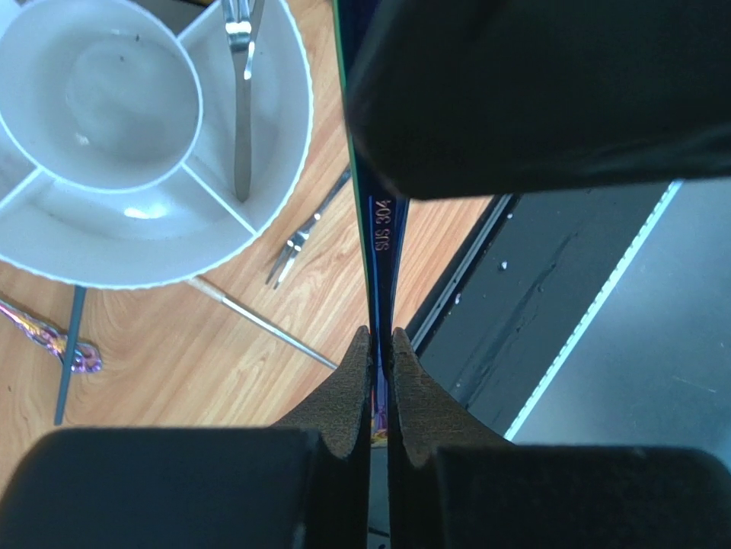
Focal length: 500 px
Q: Depth to the point at (259, 409), please.
A: The camera is 35.3 cm from the point at (259, 409).
Q: Let me know the depth of the point at (245, 202).
A: It's roughly 25.0 cm from the lens.
Q: Guess how far the point at (7, 236) is from the lens.
A: 19.9 cm.
Q: Of the point at (187, 321) and the point at (611, 355), which has the smaller depth?
A: Looks like the point at (187, 321).
Q: The point at (524, 242) is less than 90 cm from camera, true?
A: Yes.
Q: Distance of the point at (187, 321) relative to the point at (245, 202)?
A: About 10.9 cm, straight-line.
Q: Estimate depth: the point at (250, 360).
A: I'd say 34.0 cm.
Q: Checking: how far is the point at (524, 242) from the point at (250, 360)?
A: The distance is about 21.8 cm.
